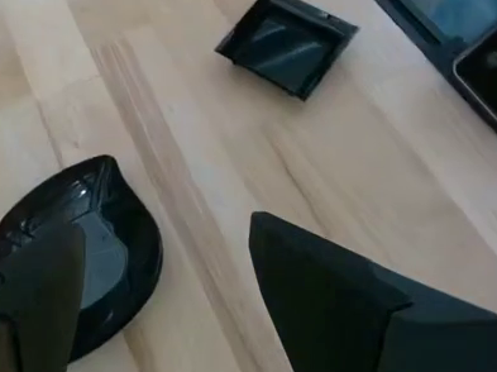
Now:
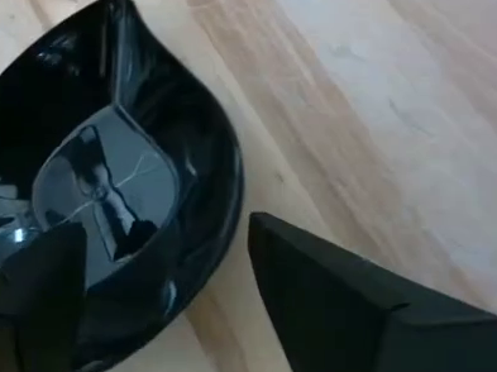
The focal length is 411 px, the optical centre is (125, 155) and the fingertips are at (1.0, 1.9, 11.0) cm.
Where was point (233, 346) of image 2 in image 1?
[149, 357]
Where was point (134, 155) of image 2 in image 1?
[105, 241]
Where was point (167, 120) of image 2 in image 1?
[125, 225]
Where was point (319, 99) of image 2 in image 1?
[205, 224]
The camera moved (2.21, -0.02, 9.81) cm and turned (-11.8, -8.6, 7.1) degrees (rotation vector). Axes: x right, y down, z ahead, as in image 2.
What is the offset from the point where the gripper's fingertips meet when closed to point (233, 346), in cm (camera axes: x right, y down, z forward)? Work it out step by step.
Same point in image 1: (149, 357)
Lens distortion: small
With the camera's turn undone = (149, 357) rotated by (11.8, 8.6, -7.1) degrees = (227, 256)
Disparity in y = 256 - 346 = -90 px
Pixels from centre = 256 - 155 = 101 px
Depth = (focal length × move down - pixels from centre × move ahead) / disparity = (411 × (-0.02) - 101 × 9.81) / (-90) = (-8.22 - 990.81) / (-90) = -999.03 / (-90) = 11.1 cm
Right of the camera = (x - centre x) × depth / focal length = (233 - 125) × 11.1 / 411 = 2.9 cm
Down from the camera = (y - centre y) × depth / focal length = (346 - 155) × 11.1 / 411 = 5.2 cm
From the fingertips = (right, down, depth) - fingertips = (2.9, 5.2, 11.1) - (1.0, 1.9, 11.0) = (1.9, 3.3, 0.1) cm
Between the fingers? no
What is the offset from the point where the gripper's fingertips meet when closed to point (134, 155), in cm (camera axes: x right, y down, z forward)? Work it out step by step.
Same point in image 1: (105, 241)
Lens distortion: small
With the camera's turn undone = (105, 241) rotated by (11.8, 8.6, -7.1) degrees = (172, 153)
Disparity in x = 172 - 134 = 38 px
Pixels from centre = 172 - 125 = 47 px
Depth = (focal length × move right - pixels from centre × move ahead) / disparity = (411 × 2.21 - 47 × 9.81) / 38 = (908.31 - 461.07) / 38 = 447.24 / 38 = 11.8 cm
Right of the camera = (x - centre x) × depth / focal length = (134 - 125) × 11.8 / 411 = 0.3 cm
Down from the camera = (y - centre y) × depth / focal length = (155 - 155) × 11.8 / 411 = 0.0 cm
From the fingertips = (right, down, depth) - fingertips = (0.3, 0.0, 11.8) - (1.0, 1.9, 11.0) = (-0.7, -1.9, 0.8) cm
Between the fingers? maybe
